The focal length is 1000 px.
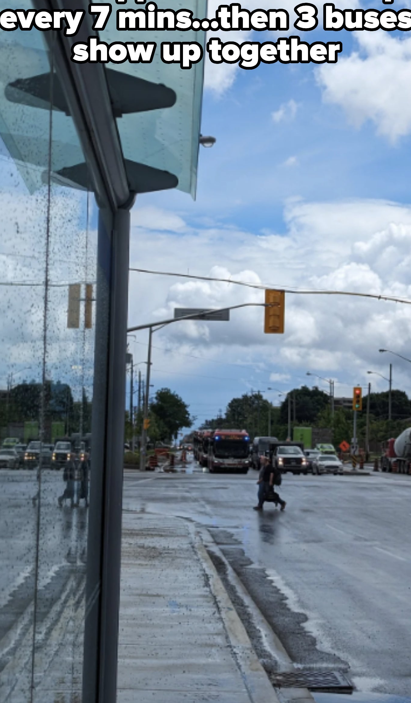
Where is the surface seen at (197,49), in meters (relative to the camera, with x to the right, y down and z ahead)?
(-0.03, -0.97, 3.20)

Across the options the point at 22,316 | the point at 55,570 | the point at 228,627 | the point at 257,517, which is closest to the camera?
the point at 22,316

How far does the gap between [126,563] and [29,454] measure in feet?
43.5

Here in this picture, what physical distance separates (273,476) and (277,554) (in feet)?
34.8

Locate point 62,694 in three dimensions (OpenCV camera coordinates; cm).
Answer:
(-36, 86, 250)

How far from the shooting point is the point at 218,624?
33.8 ft

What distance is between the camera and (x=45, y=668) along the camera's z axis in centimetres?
221

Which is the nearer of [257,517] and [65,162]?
[65,162]

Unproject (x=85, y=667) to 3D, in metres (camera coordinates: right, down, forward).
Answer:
(-0.39, 1.03, 3.23)

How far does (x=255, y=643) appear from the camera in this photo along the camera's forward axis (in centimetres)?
1005

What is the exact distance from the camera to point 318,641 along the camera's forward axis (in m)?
10.3

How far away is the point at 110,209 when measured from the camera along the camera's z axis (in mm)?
4009

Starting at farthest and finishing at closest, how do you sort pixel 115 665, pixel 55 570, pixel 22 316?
pixel 115 665 > pixel 55 570 > pixel 22 316

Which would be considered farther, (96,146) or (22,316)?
(96,146)

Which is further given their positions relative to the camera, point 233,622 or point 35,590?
point 233,622

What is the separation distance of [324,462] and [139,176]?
58.3 metres

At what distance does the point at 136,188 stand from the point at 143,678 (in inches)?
186

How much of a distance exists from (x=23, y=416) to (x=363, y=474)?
5999cm

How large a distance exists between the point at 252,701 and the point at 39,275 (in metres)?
5.98

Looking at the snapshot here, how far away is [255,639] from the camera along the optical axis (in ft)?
33.6

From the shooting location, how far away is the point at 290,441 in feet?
236

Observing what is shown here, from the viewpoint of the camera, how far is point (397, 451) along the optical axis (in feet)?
216

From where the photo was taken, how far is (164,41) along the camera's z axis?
124 inches
